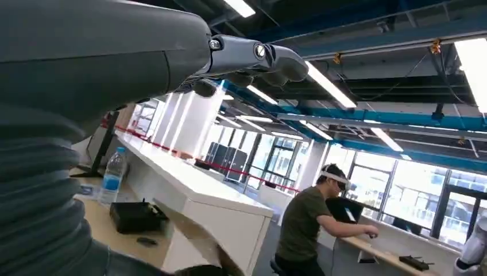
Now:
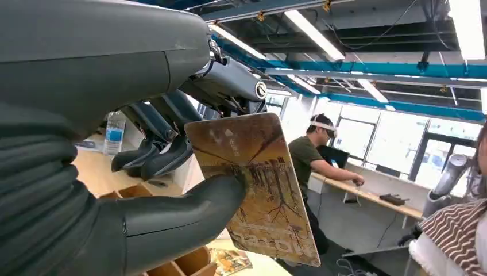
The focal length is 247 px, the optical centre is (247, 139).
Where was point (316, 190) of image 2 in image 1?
[328, 245]
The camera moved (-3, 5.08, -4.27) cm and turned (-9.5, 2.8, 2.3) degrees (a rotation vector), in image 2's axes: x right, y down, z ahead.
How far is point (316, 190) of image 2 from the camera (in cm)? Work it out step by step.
In image 1: (328, 245)
Lens distortion: small
Without the rotation = (328, 245) rotated by (9.5, -2.8, -2.3) degrees = (314, 195)
Parallax in y = 195 - 190 = 5 px, too small to triangulate
Depth ≈ 231.5 cm
